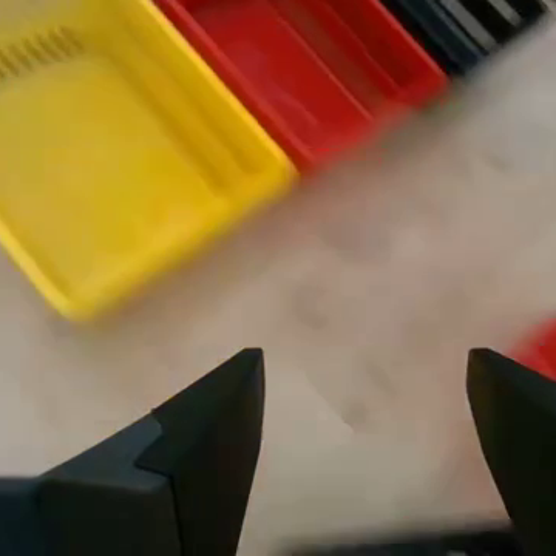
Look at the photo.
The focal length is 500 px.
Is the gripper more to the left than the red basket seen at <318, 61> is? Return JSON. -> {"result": false}
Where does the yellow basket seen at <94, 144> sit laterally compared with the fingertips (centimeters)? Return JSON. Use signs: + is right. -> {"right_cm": -12.4}
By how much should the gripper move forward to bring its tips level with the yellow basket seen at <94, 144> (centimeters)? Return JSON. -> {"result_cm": 16.1}
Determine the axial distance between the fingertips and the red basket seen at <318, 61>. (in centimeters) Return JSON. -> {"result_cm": 25.2}
